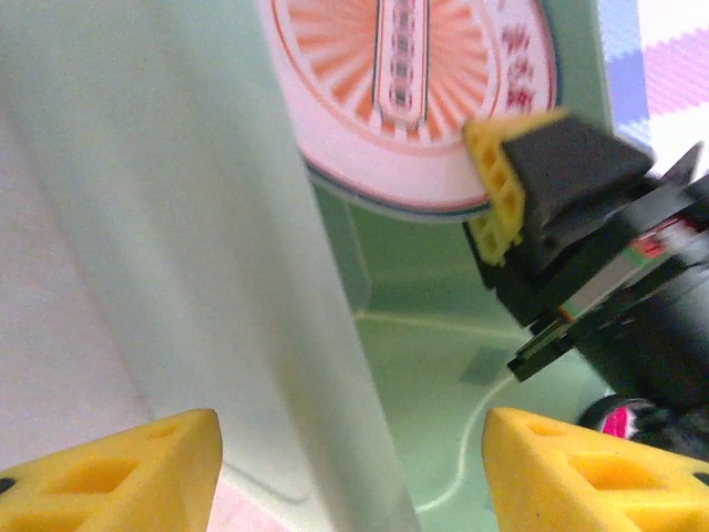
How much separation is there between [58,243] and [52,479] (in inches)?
7.01

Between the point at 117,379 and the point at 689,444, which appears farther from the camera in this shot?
the point at 117,379

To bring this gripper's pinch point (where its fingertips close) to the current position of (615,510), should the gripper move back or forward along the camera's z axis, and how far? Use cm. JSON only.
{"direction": "back", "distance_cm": 3.7}

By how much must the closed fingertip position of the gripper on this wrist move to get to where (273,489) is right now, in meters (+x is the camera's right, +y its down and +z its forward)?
(-0.026, 0.040, 0.055)

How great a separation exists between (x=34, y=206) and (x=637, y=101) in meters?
0.677

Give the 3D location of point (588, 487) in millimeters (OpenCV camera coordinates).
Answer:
(34, 31, 60)

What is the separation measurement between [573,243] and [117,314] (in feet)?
0.654

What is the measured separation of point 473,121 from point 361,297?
8.00 inches

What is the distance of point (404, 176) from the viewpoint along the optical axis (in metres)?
0.177

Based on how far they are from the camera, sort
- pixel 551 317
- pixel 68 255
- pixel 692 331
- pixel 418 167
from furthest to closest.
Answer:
pixel 68 255, pixel 418 167, pixel 551 317, pixel 692 331

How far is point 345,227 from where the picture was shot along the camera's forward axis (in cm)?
35.6

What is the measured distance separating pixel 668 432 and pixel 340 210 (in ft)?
0.863

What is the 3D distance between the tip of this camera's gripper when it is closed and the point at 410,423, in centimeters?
14.0

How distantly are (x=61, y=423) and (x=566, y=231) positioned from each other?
0.234 m

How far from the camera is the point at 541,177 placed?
148 mm

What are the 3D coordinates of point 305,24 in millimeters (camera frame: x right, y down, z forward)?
(-17, -98, 174)

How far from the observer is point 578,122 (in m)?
0.166

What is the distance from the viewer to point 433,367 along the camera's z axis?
0.839ft

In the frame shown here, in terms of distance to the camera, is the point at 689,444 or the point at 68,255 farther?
the point at 68,255

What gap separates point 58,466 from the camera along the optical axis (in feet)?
0.220

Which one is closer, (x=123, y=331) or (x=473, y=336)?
(x=123, y=331)

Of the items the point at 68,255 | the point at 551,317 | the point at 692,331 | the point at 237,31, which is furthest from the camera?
the point at 68,255

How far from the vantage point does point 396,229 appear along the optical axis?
14.53 inches

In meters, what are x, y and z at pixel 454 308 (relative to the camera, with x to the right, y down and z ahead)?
(0.074, 0.028, 0.300)

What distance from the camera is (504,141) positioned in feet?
0.522

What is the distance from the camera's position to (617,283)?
0.125 metres

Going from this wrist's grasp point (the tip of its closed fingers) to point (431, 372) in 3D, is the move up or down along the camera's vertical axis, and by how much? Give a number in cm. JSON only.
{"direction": "down", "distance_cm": 2.6}
